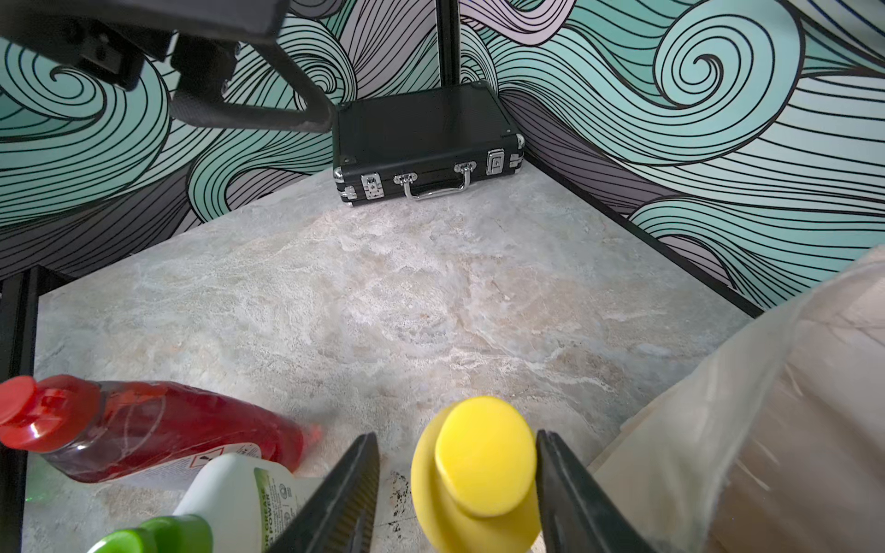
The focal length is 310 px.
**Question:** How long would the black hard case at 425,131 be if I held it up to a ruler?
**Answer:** About 29.4 centimetres

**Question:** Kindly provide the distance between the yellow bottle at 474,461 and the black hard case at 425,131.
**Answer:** About 50.5 centimetres

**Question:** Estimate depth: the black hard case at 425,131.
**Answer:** About 50.8 centimetres

